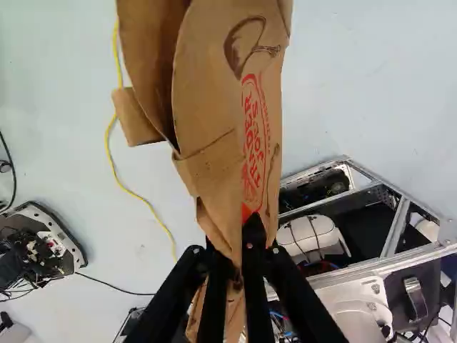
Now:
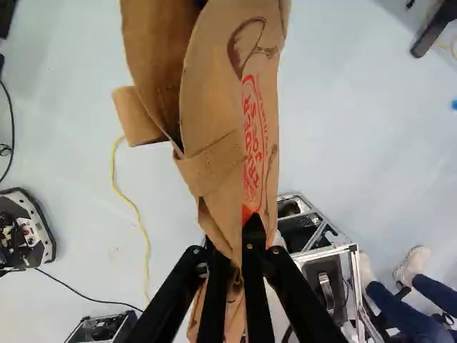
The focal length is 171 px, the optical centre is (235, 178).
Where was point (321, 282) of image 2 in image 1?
[408, 289]
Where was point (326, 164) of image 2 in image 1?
[382, 110]
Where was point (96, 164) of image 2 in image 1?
[94, 163]
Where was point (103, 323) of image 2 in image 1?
hidden
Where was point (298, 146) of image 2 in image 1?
[339, 89]
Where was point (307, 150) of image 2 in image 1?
[353, 93]
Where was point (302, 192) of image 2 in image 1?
[349, 156]
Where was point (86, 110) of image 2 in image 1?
[62, 101]
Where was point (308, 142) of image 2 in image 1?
[354, 81]
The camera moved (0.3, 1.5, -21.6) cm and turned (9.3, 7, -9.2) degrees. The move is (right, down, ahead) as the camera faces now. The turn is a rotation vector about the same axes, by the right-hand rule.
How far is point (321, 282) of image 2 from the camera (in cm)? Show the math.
Match in image 1: (408, 289)
Lens distortion: too large to triangulate
Estimated depth ≈ 57.6 cm
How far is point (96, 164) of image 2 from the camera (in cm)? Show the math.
Match in image 1: (94, 163)
Lens distortion: small
Corrected for the turn = (94, 163) rotated by (-9.3, -7, 9.2) degrees = (60, 164)
Disparity in x = 60 - 96 = -36 px
Pixels from centre = 60 - 235 = -175 px
Depth = (focal length · move right - pixels from centre · move ahead) / disparity = (171 · 0.3 - (-175) · (-21.6)) / (-36) = (51.3 - 3780) / (-36) = -3728.7 / (-36) = 103.6 cm
